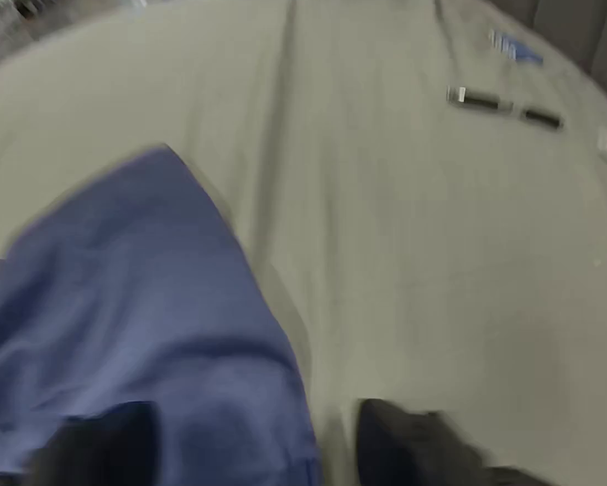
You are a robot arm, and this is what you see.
(1) does the camera sit more than 600 mm from point column 190, row 98
Format: JSON
Solution: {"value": false}
(2) So how far away from us is point column 35, row 293 in this picture in millimeters? Format: JSON
Solution: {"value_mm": 140}
(3) Tell me how far into the scene point column 247, row 226 sits, measured from the camera. Report lengths in millimeters. Format: JSON
Solution: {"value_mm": 170}
